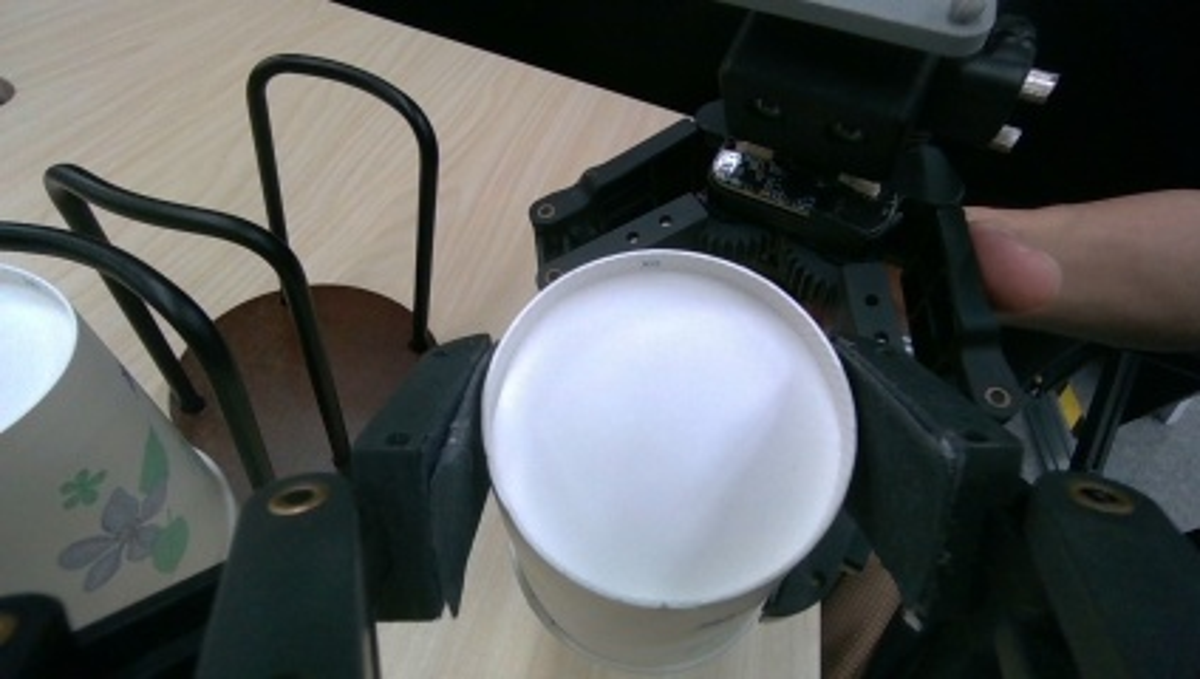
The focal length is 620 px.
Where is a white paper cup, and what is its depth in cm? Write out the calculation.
Location: (669, 405)
Endpoints: (507, 336), (796, 563)
Size in the image = √((796 − 507)² + (563 − 336)²) = 367 px
Actual size ≈ 4.7 cm
Depth = focal length × actual size ÷ size in the image = 620 × 4.7 ÷ 367 = 7.9 cm
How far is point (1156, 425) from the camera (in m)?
1.380
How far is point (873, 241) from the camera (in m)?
0.154
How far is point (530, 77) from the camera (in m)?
0.496
